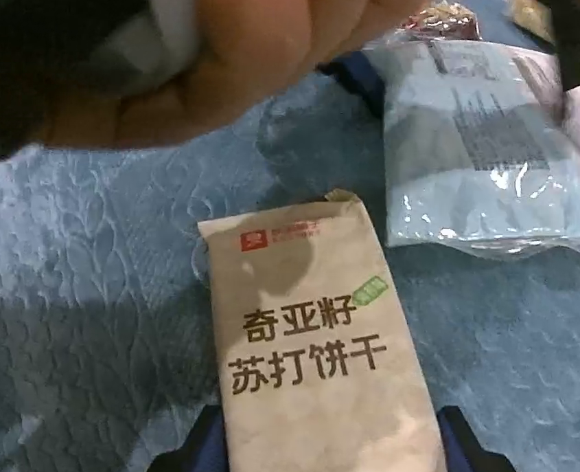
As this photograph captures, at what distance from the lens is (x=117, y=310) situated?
14.9 cm

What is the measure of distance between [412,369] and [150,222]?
12.0cm

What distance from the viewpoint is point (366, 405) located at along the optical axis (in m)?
0.108

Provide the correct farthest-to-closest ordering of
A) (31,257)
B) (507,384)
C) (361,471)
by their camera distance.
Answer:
1. (31,257)
2. (507,384)
3. (361,471)

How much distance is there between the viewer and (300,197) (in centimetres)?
17.0

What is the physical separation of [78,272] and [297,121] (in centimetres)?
12.1

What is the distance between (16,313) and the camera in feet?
0.514

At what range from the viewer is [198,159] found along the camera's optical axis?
0.191m

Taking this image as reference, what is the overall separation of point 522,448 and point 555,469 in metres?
0.015

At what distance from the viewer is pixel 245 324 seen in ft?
0.412

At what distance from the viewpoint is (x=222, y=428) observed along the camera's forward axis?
0.107 metres

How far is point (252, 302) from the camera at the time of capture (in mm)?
130

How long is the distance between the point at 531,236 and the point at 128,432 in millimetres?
152

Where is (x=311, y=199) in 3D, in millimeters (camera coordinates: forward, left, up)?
(169, -8, 15)

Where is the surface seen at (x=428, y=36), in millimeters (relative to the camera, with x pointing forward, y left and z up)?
(232, -82, 128)

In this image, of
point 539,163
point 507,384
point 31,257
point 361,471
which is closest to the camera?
point 361,471

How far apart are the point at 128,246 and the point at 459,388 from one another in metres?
0.137

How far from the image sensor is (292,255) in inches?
5.48

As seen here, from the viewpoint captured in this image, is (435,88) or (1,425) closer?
(1,425)

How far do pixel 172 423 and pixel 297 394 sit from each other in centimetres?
4.5

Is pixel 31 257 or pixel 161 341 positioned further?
pixel 31 257

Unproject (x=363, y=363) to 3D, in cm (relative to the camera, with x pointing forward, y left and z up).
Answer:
(11.5, -2.1, -3.6)
